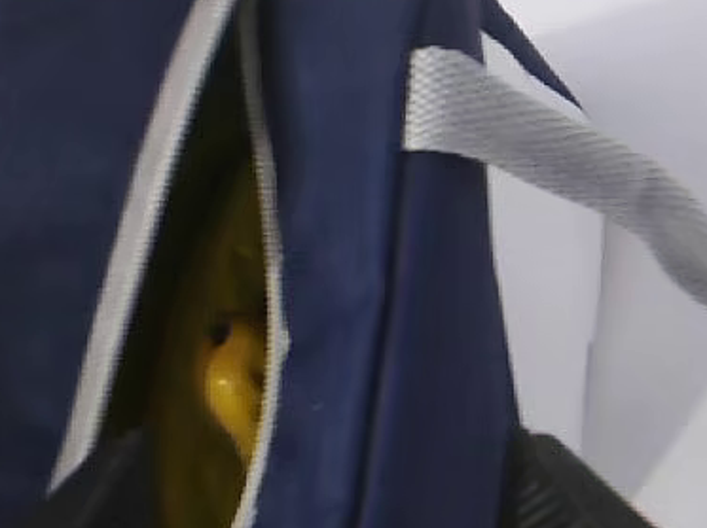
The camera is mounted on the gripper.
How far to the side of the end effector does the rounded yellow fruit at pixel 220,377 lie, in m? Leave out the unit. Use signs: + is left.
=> 0.024
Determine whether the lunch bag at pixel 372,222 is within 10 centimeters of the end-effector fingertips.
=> yes
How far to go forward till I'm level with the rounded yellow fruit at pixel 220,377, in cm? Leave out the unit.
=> 11.8
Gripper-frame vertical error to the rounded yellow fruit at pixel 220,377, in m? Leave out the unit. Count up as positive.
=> -0.048
